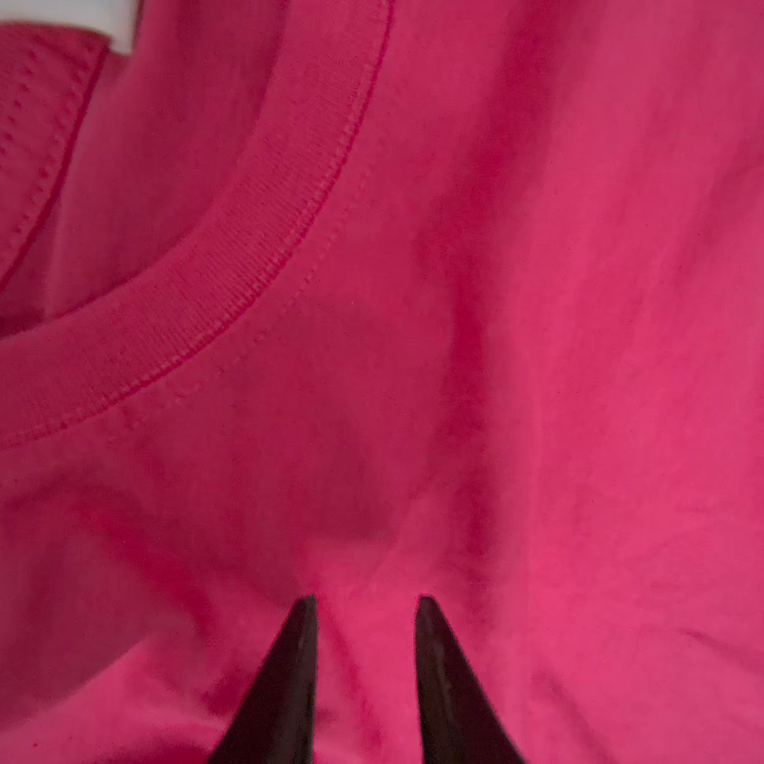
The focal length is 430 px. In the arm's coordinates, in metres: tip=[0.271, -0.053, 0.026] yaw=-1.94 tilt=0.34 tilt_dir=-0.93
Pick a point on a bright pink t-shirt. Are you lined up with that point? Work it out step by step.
Bright pink t-shirt: at (492, 306)
Going straight down, the gripper lands at: (347, 572)
Offset right in the picture ≈ 0.036 m
Offset up in the picture ≈ 0.064 m
Picture right, in the arm's axes = (cos(yaw), sin(yaw)) = (cos(-1.94), sin(-1.94)) = (-0.361, -0.933)
Picture up, in the arm's axes = (-sin(yaw), cos(yaw)) = (0.933, -0.361)
Move = offset right · picture right + offset up · picture up = 0.036 · (-0.361, -0.933) + 0.064 · (0.933, -0.361) = (0.047, -0.057) m
Target = tip + move = (0.271, -0.053) + (0.047, -0.057) = (0.318, -0.110) m
Length of the move = √(0.047² + (-0.057)²) = 0.074 m
Lined up (within 0.02 m)? 0.074 ≥ 0.02, so no
